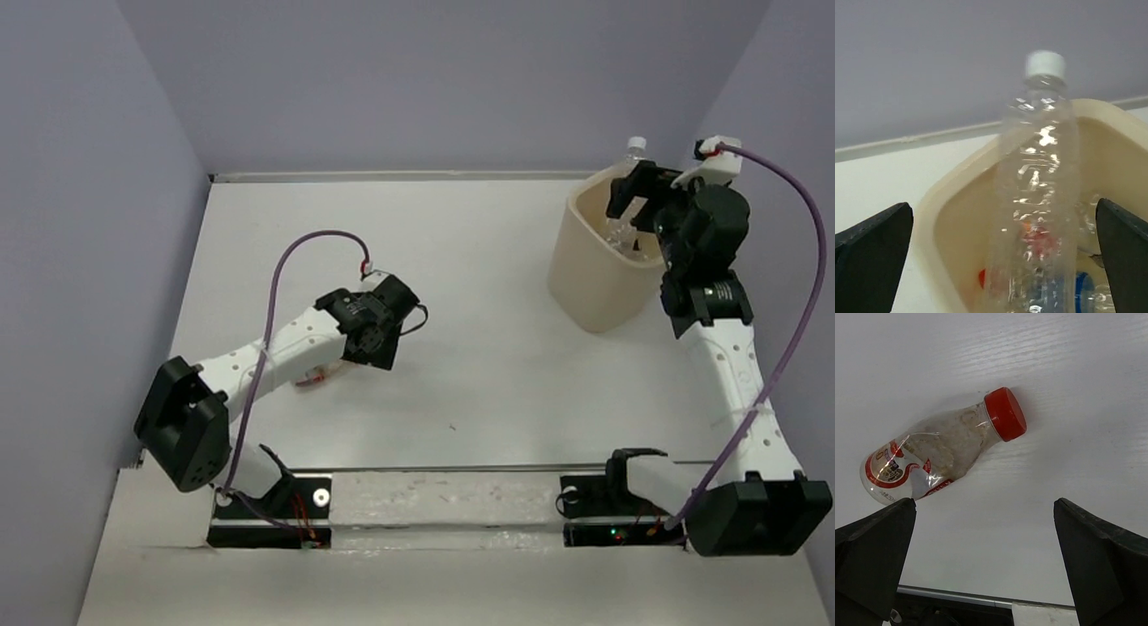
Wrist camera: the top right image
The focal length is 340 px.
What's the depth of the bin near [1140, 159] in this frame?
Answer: 27.1 cm
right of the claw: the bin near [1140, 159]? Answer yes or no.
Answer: yes
